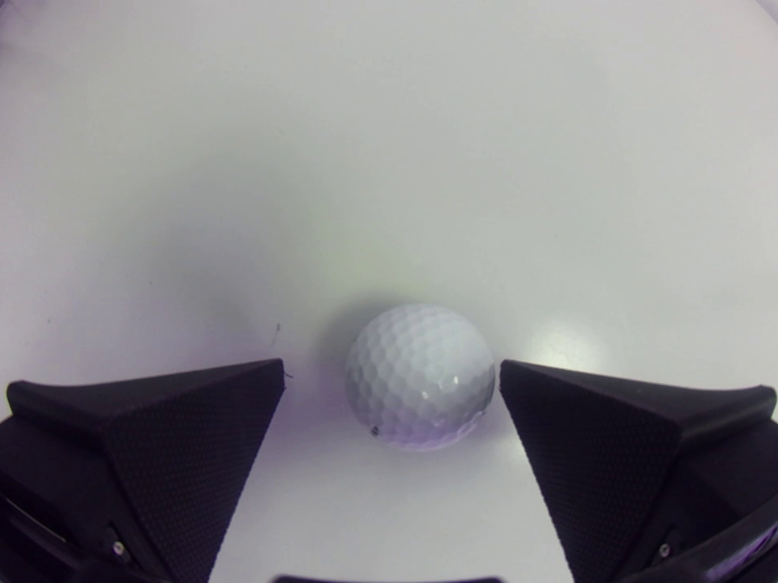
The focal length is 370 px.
1. Camera-to-table at 412,163 range? Reply in plain English.
It's roughly 140mm from the lens.
2. Please tell me the depth of the white golf ball at 419,376 as seen from the camera. Reply in plain English.
I'd estimate 92mm.
3. For a two-finger grasp, how wide is the white golf ball at 419,376? Reply in plain English.
The white golf ball at 419,376: about 43mm.
